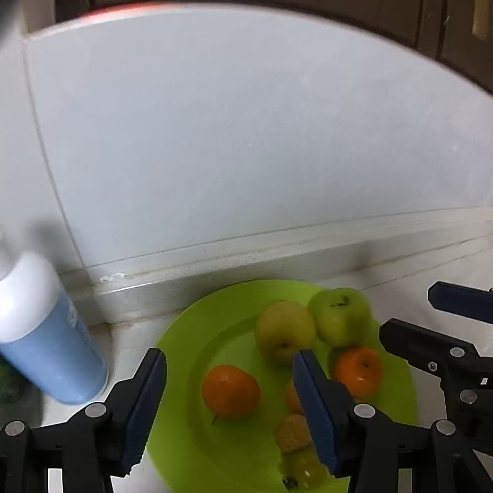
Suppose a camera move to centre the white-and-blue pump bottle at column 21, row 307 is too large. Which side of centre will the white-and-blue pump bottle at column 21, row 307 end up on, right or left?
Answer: right
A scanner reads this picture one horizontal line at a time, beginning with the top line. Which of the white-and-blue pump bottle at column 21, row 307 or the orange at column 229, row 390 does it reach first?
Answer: the white-and-blue pump bottle
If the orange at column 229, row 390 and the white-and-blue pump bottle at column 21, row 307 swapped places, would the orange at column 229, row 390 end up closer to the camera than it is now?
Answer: yes
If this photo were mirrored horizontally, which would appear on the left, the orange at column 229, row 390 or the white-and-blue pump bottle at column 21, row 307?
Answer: the orange
